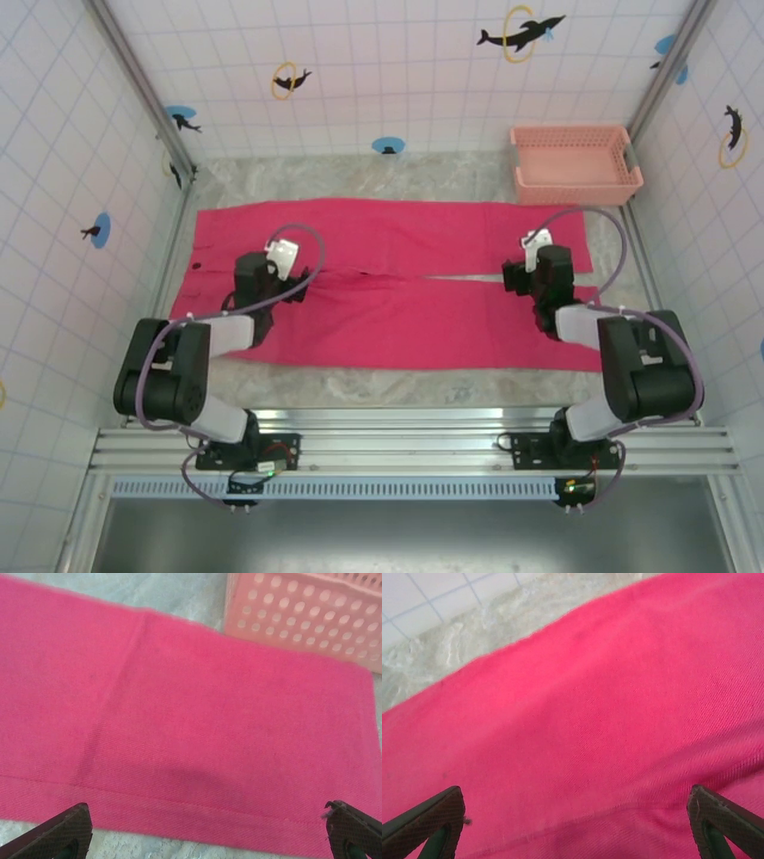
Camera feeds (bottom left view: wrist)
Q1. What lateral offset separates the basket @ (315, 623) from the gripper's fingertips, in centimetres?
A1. It's 10 centimetres to the right.

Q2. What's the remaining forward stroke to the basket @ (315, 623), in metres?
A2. That'd be 0.18 metres.

